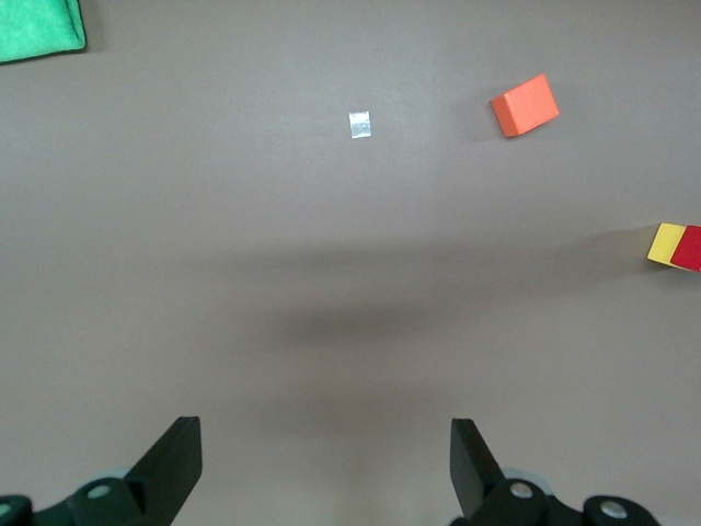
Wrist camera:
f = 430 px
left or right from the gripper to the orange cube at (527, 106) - right
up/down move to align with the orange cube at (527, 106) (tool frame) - up by 21 cm
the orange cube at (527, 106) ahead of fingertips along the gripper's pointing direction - 32 cm
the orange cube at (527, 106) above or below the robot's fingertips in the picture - above
